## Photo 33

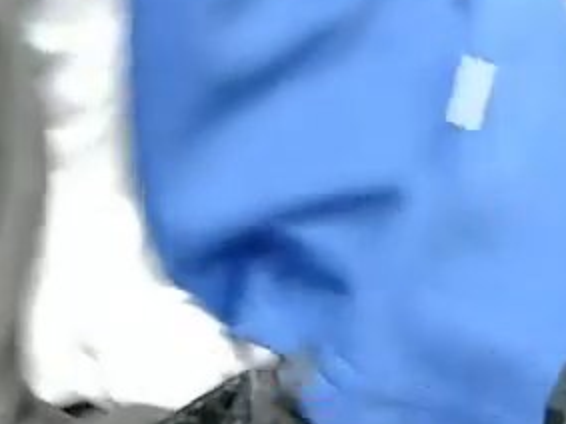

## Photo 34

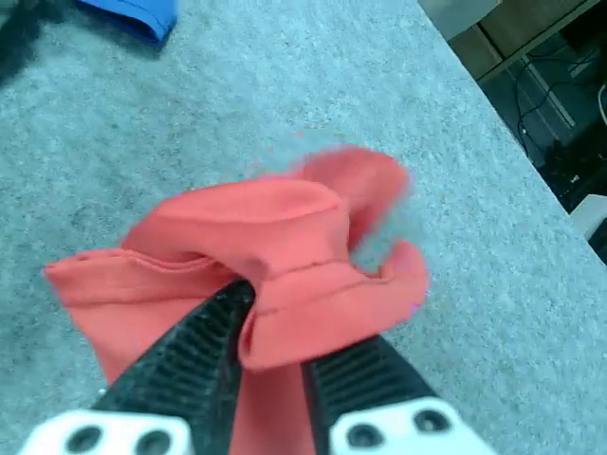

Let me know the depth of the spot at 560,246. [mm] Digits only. 380
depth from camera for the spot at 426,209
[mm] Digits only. 358
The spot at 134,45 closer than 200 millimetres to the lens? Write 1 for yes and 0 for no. 0
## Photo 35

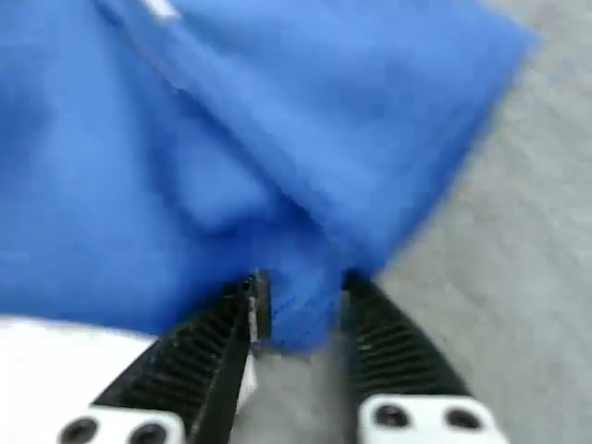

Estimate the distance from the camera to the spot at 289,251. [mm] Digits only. 126
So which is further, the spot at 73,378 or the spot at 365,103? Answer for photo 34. spot at 365,103
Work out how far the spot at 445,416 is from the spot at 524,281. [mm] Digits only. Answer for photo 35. 85
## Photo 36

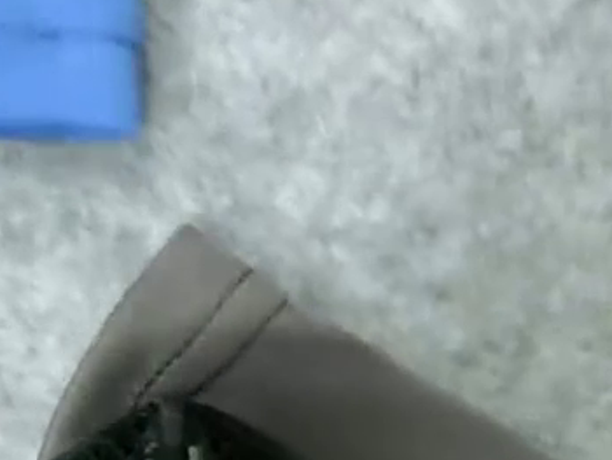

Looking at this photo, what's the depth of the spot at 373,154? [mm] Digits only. 104
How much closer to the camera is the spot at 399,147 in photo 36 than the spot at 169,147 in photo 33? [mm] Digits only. 111
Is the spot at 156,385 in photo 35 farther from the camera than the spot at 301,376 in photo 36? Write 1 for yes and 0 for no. 0
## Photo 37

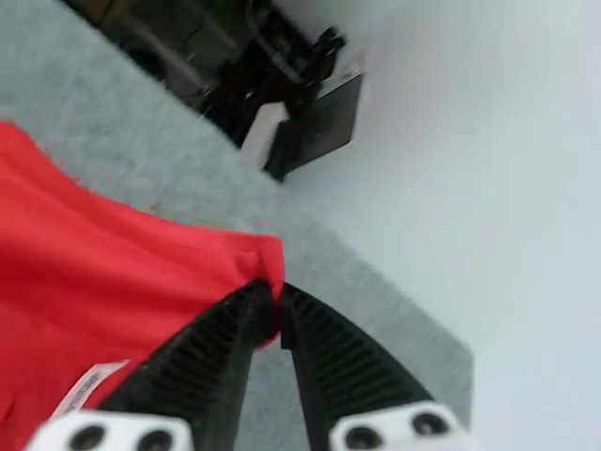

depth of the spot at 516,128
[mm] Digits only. 571
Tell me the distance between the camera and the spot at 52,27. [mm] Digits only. 289
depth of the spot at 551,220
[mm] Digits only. 478
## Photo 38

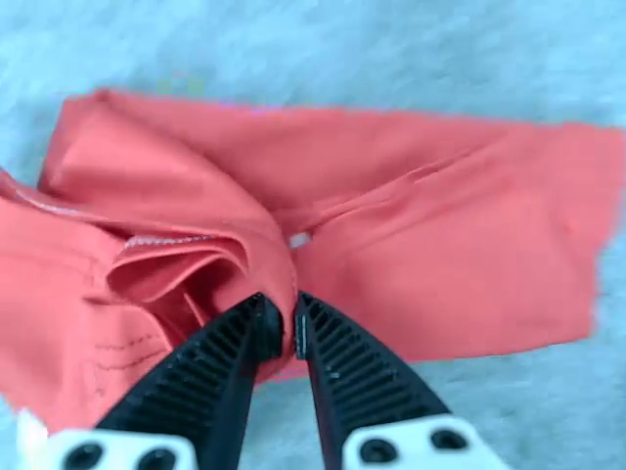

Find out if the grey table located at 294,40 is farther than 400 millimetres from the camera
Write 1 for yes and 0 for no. 0
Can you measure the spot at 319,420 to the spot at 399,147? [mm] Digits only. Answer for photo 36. 46
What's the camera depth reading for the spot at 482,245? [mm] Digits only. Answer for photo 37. 526
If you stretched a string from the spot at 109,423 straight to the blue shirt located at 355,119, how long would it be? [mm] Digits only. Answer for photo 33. 93
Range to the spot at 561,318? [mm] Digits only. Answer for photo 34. 369
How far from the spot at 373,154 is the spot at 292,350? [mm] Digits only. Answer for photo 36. 35
